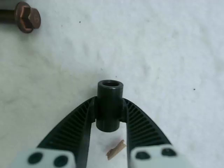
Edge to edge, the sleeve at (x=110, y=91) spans 1.9 centimetres.
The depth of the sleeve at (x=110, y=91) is 11.0 centimetres.
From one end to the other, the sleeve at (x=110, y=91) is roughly 4.0 centimetres.
